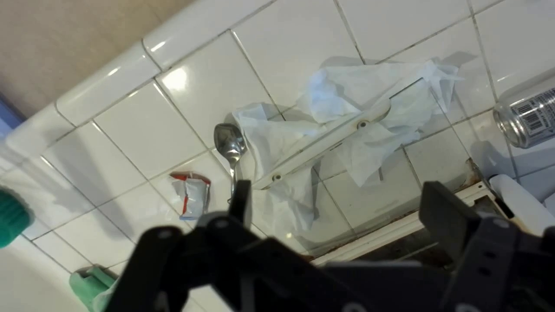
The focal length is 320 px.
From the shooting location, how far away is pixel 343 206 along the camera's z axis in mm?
456

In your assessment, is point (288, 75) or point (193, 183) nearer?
point (288, 75)

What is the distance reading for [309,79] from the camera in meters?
0.33

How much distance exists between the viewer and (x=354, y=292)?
75mm

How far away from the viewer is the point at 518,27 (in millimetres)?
323

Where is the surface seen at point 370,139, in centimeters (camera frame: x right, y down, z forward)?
(10.5, -1.9, 36.3)

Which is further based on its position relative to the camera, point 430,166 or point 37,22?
point 37,22

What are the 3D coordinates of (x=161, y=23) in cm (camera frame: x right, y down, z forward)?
(-13.1, -14.9, 35.5)

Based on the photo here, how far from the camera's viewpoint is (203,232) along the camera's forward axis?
0.11m

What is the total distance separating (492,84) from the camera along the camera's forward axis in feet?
1.16

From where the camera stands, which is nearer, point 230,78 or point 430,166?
point 230,78

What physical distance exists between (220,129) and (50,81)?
145.5 cm

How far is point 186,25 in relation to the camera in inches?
13.76

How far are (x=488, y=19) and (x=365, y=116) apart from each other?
0.15 metres

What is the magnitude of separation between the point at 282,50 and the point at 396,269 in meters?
0.30

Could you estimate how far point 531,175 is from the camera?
40.5 cm

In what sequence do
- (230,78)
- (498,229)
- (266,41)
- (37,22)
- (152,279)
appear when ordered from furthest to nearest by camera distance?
(37,22), (230,78), (266,41), (498,229), (152,279)

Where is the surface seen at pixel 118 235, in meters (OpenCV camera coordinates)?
(-0.265, 0.131, 0.528)

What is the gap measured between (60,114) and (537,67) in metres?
0.57

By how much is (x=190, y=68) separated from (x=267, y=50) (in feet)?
0.31

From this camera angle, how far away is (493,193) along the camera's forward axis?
0.37 metres

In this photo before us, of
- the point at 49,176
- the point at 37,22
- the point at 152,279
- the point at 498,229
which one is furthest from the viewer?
the point at 37,22

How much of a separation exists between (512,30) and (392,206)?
249 millimetres
